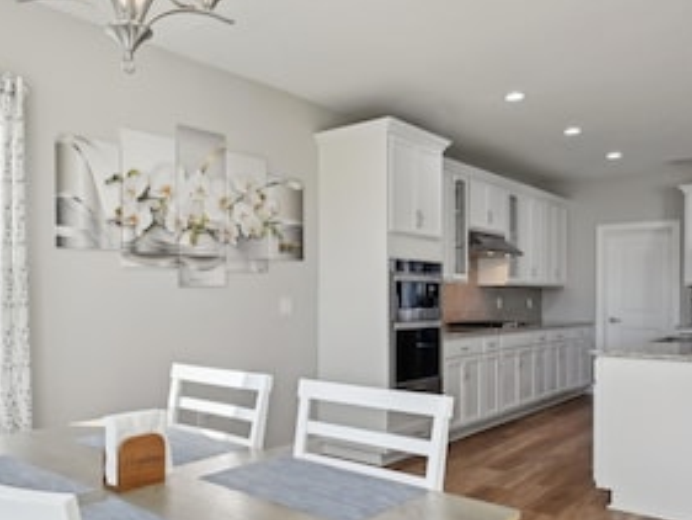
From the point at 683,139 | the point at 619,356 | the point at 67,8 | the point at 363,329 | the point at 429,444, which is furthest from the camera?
the point at 683,139

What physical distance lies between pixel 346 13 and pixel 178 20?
34.8 inches

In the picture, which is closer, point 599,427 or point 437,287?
point 599,427

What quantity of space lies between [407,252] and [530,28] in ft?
5.66

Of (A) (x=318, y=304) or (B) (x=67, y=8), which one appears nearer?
(B) (x=67, y=8)

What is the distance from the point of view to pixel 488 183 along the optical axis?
20.8 feet

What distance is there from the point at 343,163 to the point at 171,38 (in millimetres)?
1620

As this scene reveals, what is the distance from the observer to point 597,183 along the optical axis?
26.7 ft

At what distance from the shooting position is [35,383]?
9.46 ft

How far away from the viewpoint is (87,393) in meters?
3.12

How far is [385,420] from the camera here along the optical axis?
14.7 ft

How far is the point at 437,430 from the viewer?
1.62m

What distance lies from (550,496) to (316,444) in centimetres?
157

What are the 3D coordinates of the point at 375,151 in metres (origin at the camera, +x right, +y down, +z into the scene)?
(0.16, -0.75, 4.63)

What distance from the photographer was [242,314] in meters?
4.12

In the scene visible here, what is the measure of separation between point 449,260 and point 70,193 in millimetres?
3348

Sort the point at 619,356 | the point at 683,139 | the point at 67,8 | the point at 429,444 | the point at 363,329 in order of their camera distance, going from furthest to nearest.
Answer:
the point at 683,139, the point at 363,329, the point at 619,356, the point at 67,8, the point at 429,444

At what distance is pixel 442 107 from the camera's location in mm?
5056

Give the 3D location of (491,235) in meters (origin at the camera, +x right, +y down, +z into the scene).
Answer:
(1.33, -0.21, 6.46)

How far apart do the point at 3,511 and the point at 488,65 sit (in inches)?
157

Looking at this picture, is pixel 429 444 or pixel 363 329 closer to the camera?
pixel 429 444

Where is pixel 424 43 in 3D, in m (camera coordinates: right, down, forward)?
(0.40, -1.21, 3.80)

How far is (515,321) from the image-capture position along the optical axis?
25.7 ft
